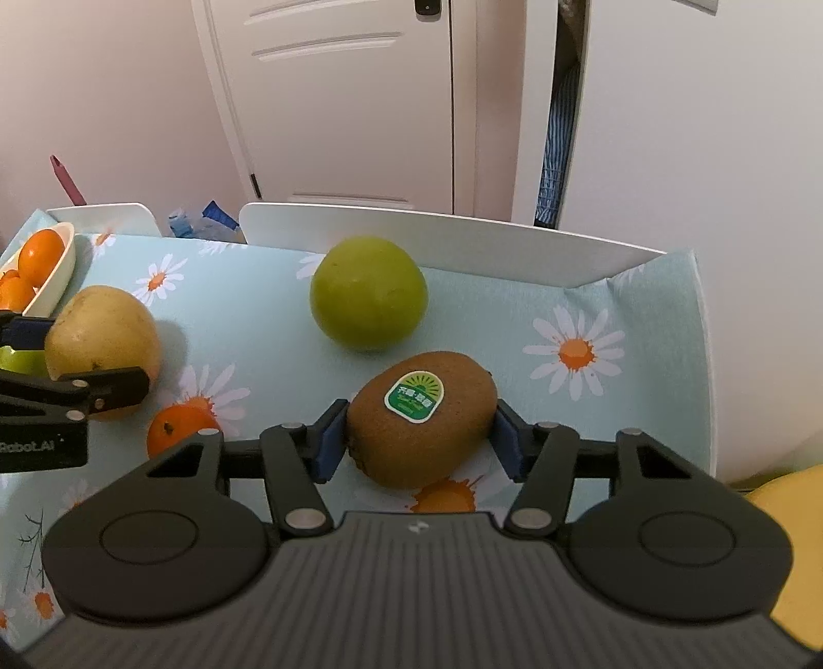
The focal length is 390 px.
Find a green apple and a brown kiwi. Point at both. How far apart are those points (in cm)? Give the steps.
Green apple: pixel (370, 296), depth ≈ 16.4 cm
Brown kiwi: pixel (398, 454), depth ≈ 11.5 cm
Gap across the image ≈ 5.4 cm
Depth gap = 16.4 - 11.5 = 4.9 cm
Total distance = √(gap across the image² + depth gap²) = √(5.4² + 4.9²) = 7.3 cm
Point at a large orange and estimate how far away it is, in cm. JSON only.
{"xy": [178, 421], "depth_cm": 13.9}
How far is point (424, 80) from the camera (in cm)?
90.3
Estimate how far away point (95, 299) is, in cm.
14.2
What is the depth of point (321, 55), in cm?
89.6
